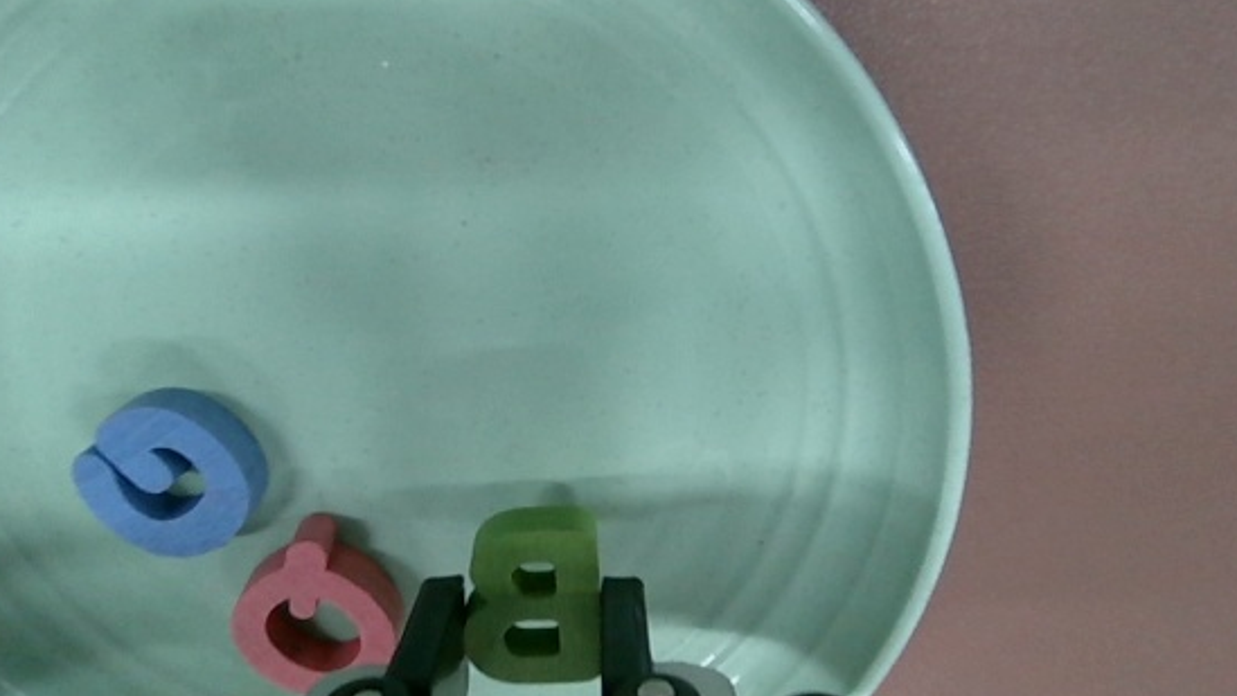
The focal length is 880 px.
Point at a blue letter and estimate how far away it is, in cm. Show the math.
Position in the image: (174, 474)
Endpoints: (113, 413), (234, 534)
Size in pixels = sqrt((234 - 113)^2 + (534 - 413)^2) = 171 px
Real size ≈ 3.1 cm
Depth = focal length * real size / size in pixels = 880 * 3.1 / 171 = 16.0 cm
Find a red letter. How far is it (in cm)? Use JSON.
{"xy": [318, 604], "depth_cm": 17.5}
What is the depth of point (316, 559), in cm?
16.3
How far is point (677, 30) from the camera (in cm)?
12.8
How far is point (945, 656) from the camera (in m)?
0.18
